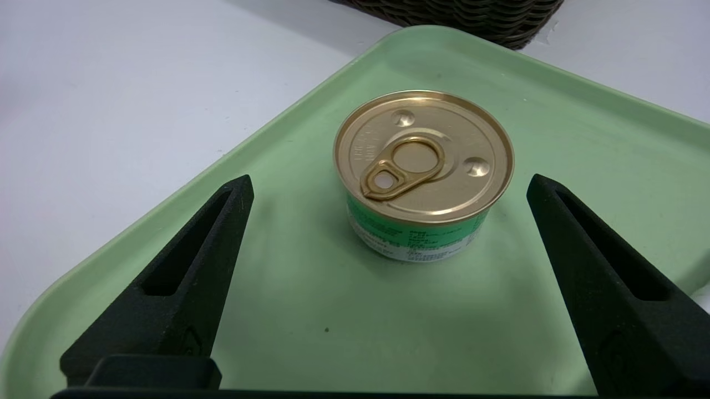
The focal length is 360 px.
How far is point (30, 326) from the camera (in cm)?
13.0
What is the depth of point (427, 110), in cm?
14.7
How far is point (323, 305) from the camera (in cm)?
13.9
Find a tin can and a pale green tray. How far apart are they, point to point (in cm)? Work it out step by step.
Tin can: pixel (425, 162), depth ≈ 13.3 cm
Pale green tray: pixel (450, 326), depth ≈ 13.3 cm
Difference across the image ≈ 6.1 cm
Depth difference = 13.3 − 13.3 = 0.0 cm
Straight-line distance = √(difference across the image² + depth difference²) = √(6.1² + 0.0²) = 6.1 cm
